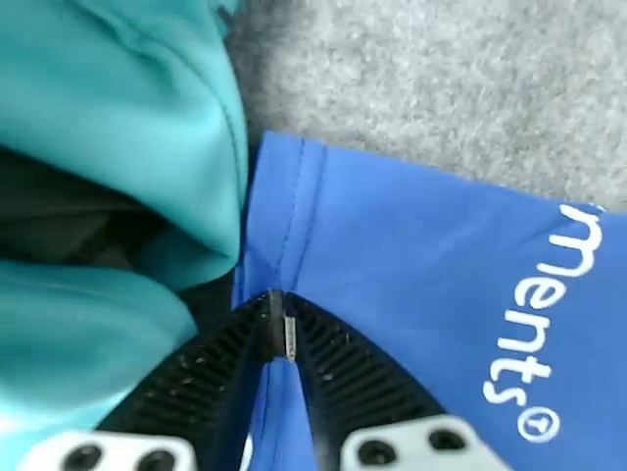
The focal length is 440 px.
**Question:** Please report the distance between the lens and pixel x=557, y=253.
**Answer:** 5.3 inches

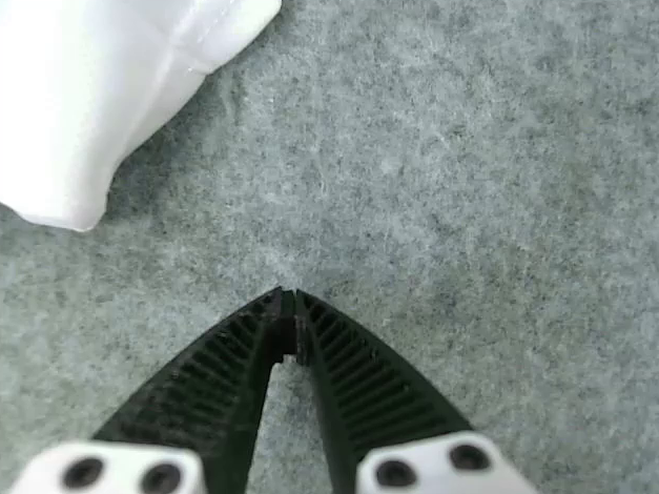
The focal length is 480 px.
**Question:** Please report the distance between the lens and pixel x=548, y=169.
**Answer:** 5.6 inches

